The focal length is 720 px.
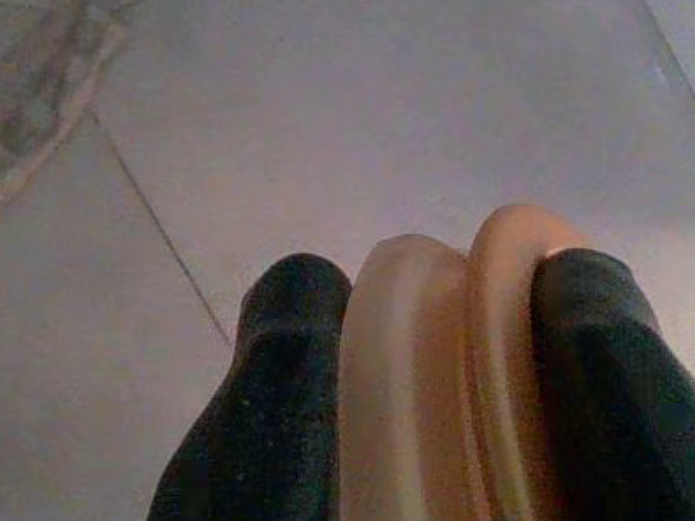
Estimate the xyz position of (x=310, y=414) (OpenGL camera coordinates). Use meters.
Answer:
(-0.003, -0.014, -0.067)

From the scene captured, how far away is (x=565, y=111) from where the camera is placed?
66.9 centimetres

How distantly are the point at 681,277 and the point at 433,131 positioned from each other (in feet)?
0.907

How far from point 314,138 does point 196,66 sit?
0.413 ft

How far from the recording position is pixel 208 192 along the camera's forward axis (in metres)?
0.672

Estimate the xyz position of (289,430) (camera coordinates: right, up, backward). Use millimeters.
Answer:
(-5, -15, -64)

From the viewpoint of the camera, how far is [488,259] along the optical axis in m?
0.086

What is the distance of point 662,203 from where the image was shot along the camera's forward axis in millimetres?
671

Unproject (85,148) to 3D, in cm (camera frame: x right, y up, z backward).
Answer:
(-24.2, 10.3, -67.6)

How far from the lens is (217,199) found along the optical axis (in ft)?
2.206

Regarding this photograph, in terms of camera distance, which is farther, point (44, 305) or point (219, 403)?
point (44, 305)

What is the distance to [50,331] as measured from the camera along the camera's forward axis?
2.238 ft

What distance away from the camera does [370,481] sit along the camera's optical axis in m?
0.064

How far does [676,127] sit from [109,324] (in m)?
0.569

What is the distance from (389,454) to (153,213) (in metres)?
0.641

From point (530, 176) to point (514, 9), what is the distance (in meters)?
0.158

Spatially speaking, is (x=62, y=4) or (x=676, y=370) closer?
(x=676, y=370)

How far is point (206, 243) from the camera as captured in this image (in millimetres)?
675

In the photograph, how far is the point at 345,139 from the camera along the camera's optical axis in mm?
669

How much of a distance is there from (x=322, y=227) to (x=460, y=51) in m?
0.209

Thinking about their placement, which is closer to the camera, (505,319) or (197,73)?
(505,319)
